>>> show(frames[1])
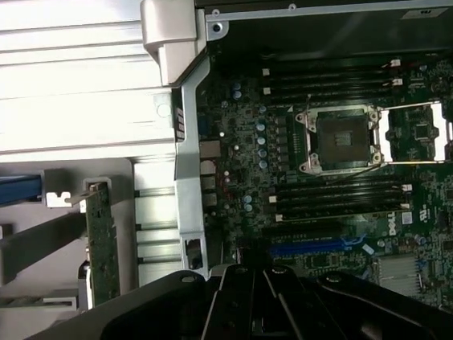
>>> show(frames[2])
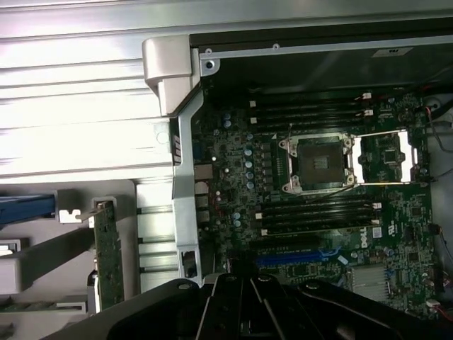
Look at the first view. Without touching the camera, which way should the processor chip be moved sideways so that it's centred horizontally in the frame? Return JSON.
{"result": "left"}

